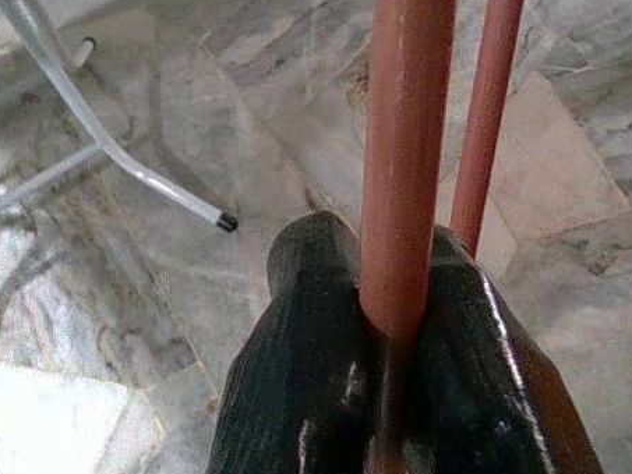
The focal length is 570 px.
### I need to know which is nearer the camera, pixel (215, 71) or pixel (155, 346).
pixel (155, 346)

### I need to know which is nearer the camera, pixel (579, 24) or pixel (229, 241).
pixel (229, 241)

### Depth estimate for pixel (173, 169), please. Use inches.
39.6

